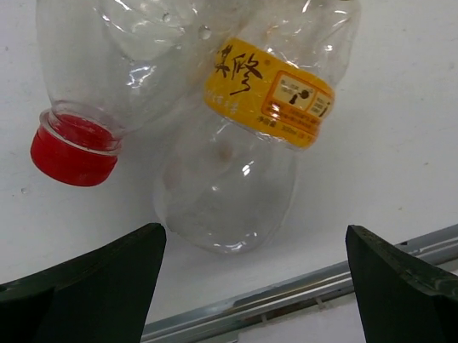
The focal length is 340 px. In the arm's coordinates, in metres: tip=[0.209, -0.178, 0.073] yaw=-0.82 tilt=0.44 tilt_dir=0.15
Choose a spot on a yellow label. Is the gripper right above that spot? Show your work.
Yellow label: at (256, 89)
Spot straight below the gripper: (234, 180)
Error right in the picture ~ 0.005 m
Error up in the picture ~ 0.060 m
Picture right, in the arm's axes = (cos(yaw), sin(yaw)) = (cos(-0.82), sin(-0.82)) = (0.682, -0.731)
Picture up, in the arm's axes = (-sin(yaw), cos(yaw)) = (0.731, 0.682)
Move = error right * picture right + error up * picture up = 0.005 * (0.682, -0.731) + 0.060 * (0.731, 0.682) = (0.047, 0.037) m
Target = tip + move = (0.209, -0.178) + (0.047, 0.037) = (0.256, -0.141) m
Distance to move = sqrt(0.047**2 + 0.037**2) = 0.060 m
Lined up (within 0.02 m)? 0.060 >= 0.02, so no
